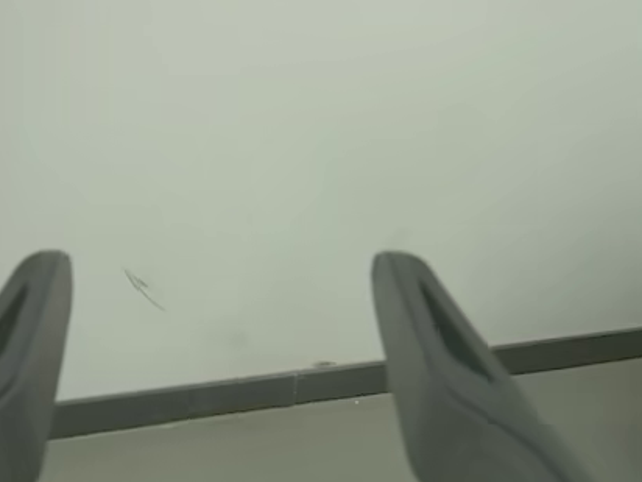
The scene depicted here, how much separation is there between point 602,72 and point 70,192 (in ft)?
1.796

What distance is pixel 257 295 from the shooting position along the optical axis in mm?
813

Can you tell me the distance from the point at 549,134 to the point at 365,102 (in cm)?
21.1

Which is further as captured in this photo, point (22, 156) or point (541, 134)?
point (541, 134)

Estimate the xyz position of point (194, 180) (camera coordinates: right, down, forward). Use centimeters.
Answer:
(-12.5, -6.0, 72.7)

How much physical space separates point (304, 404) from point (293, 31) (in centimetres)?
44.0

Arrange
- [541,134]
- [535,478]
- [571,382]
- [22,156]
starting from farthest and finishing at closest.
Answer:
[571,382] > [541,134] > [22,156] > [535,478]

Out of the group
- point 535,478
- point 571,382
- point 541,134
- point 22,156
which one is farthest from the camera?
point 571,382

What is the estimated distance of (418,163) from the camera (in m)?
0.788

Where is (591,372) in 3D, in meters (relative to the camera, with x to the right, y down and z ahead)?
(0.337, 0.164, 0.986)

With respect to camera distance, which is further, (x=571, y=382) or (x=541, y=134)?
(x=571, y=382)

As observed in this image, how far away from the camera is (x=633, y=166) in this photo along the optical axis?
34.06 inches

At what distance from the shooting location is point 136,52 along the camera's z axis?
2.144ft

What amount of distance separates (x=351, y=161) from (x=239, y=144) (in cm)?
11.8

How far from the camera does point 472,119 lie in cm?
78.0

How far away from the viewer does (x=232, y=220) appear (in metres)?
0.761

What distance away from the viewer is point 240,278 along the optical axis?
0.796 metres

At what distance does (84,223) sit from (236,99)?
19.2cm

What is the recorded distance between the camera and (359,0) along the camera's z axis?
68.8 centimetres

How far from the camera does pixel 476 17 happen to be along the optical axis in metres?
0.727

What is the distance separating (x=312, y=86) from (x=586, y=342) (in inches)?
19.96

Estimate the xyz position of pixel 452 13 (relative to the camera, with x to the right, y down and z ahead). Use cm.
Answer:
(12.3, -21.5, 71.9)

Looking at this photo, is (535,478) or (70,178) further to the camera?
(70,178)
